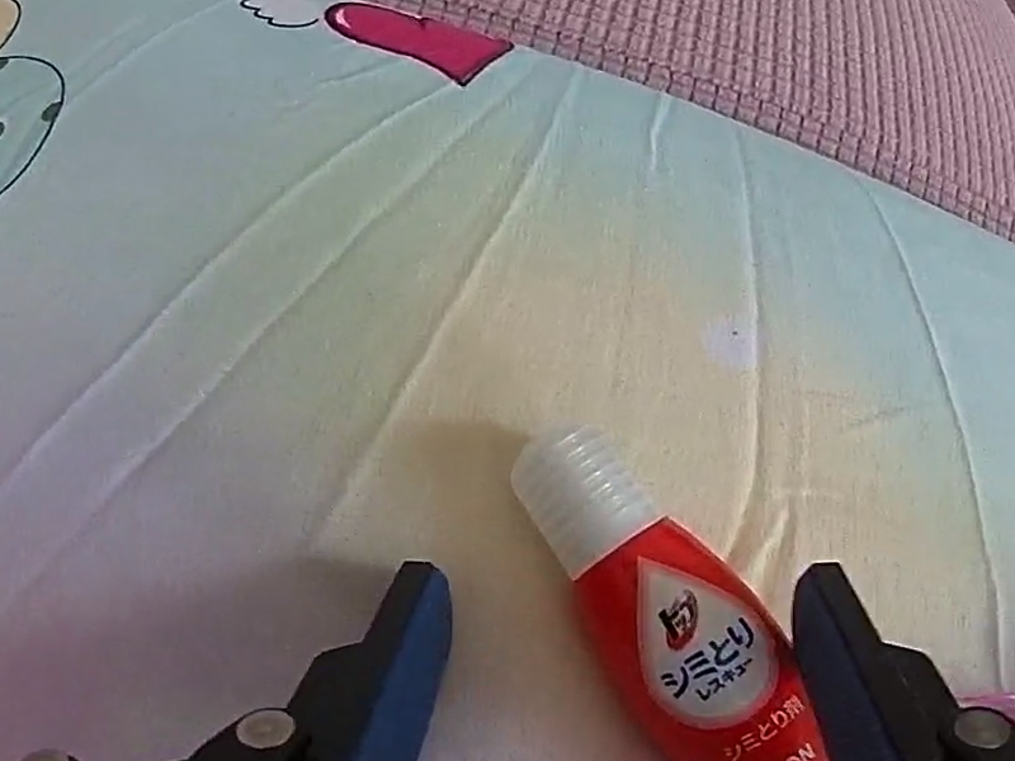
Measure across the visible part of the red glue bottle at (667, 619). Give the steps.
Physical size ≈ 2.6 cm
Edge pixels: (603, 665), (734, 572)
Apparent size = √((734 − 603)² + (665 − 572)²) = 161 px
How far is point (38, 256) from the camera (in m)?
0.12
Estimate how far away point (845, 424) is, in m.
0.16
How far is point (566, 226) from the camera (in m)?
0.17
